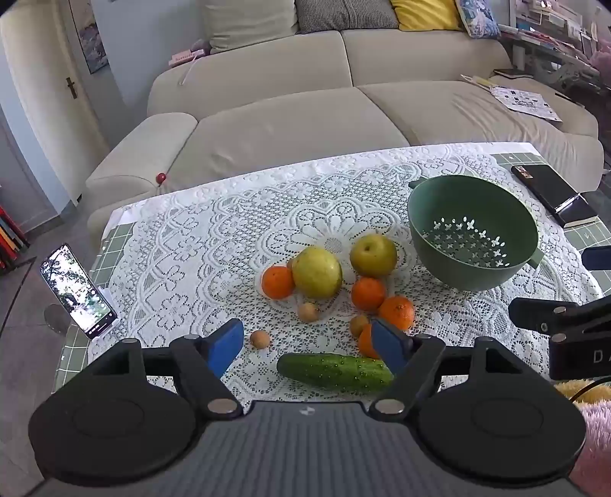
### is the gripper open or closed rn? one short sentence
The gripper is open.

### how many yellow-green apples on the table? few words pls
Two apples

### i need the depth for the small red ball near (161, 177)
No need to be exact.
~777 mm.

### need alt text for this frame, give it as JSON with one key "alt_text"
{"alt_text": "Black robot gripper with blue fingertips over a lace-covered table with fruit, a cucumber and a green colander, with a beige sofa behind."}

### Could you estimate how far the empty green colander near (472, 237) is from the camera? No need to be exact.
~411 mm.

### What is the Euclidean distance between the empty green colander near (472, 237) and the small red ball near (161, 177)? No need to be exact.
~835 mm.

